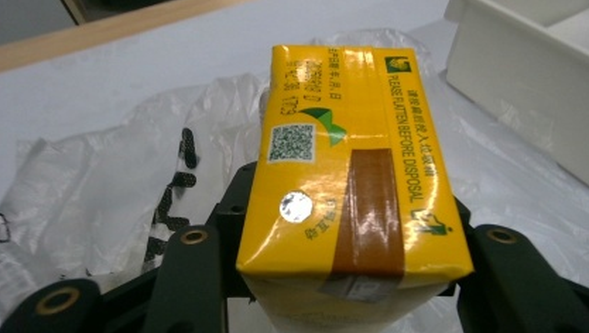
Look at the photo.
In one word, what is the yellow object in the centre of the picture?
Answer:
Carton
is the point at (478, 146) more distant from the lens than the brown tape strip located at (373, 208)
Answer:
yes
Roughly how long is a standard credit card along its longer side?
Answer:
About 8.6 centimetres
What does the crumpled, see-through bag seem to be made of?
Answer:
Thin plastic
In this picture, how far from the camera is the point at (331, 131)? Answer in inches. A rough figure will do.
Answer:
approx. 3 in
Please tell me the depth of the point at (579, 199) as seen from the camera. Answer in inches. A rough figure will do.
Answer:
approx. 8 in
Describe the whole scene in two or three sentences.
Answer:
A yellow drink carton with printed text and a QR code on its top is held between the black jaws of a gripper. Behind it, a crumpled translucent plastic bag with black markings lies on a pale surface. Part of a white container is visible at the upper right.
